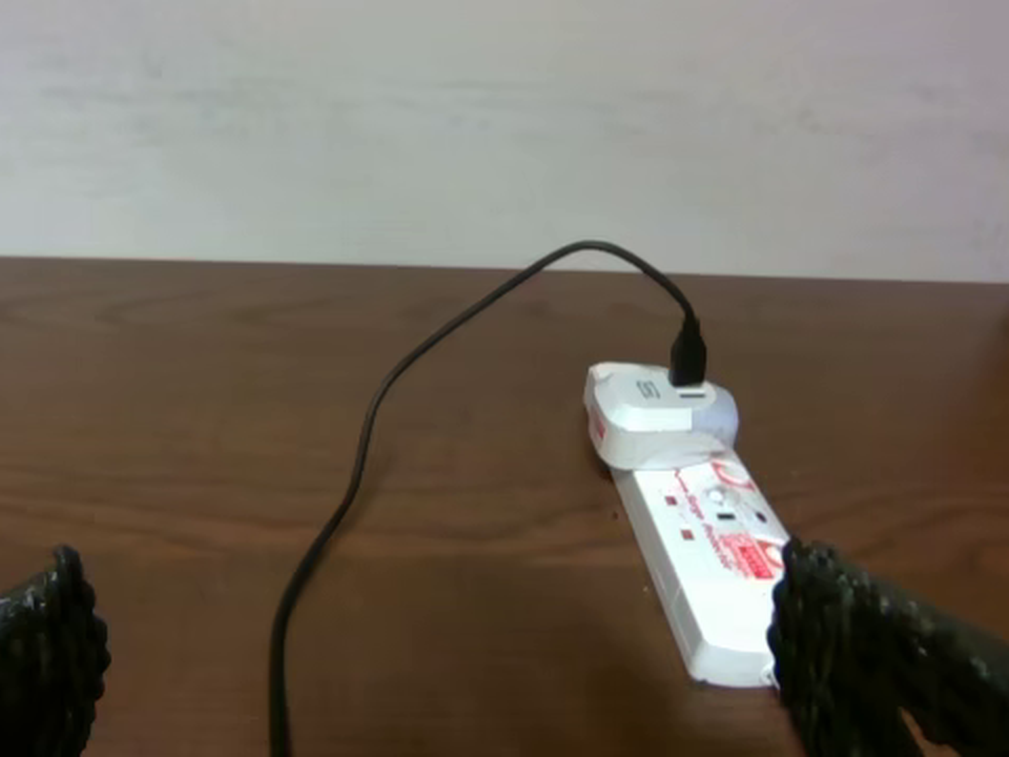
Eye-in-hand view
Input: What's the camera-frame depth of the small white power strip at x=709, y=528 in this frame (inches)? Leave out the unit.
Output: 11.9
